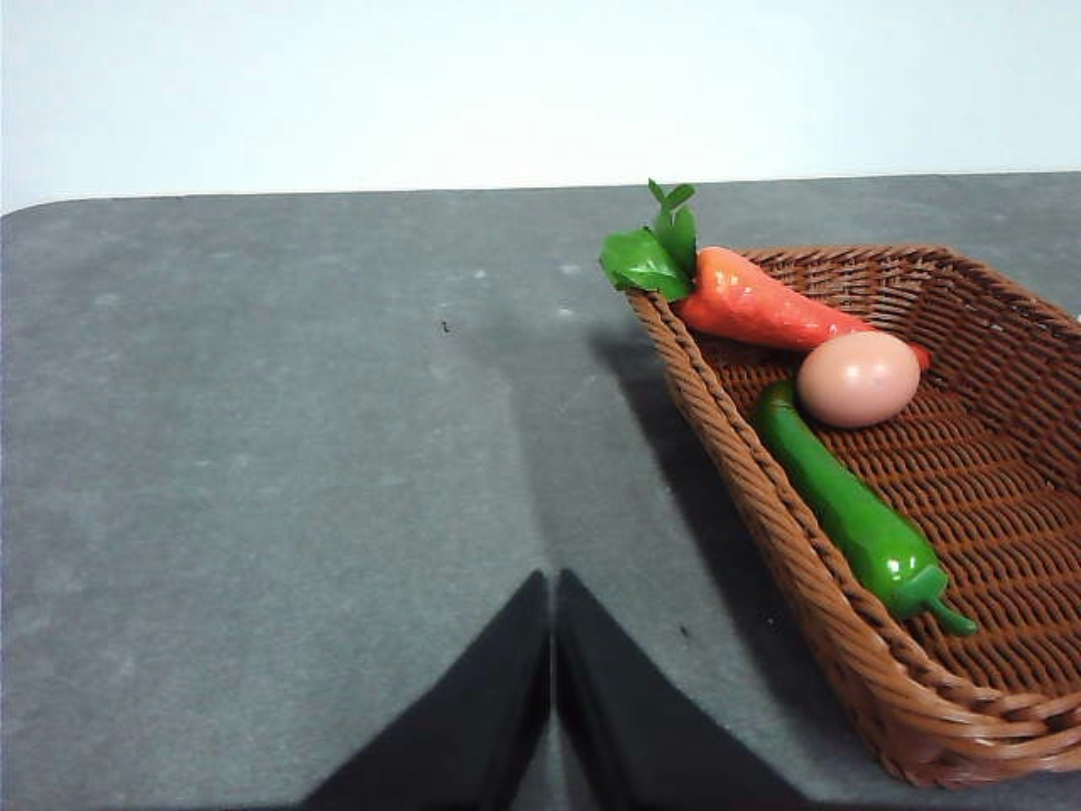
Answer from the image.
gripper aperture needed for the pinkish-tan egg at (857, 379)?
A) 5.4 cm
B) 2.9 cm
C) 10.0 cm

A)

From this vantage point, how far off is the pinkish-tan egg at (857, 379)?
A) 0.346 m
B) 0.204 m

A)

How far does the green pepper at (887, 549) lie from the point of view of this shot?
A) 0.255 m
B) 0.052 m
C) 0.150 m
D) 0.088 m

A)

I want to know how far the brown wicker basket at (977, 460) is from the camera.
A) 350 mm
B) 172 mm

A)

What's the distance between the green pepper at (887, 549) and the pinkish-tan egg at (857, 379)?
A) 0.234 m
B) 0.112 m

B)

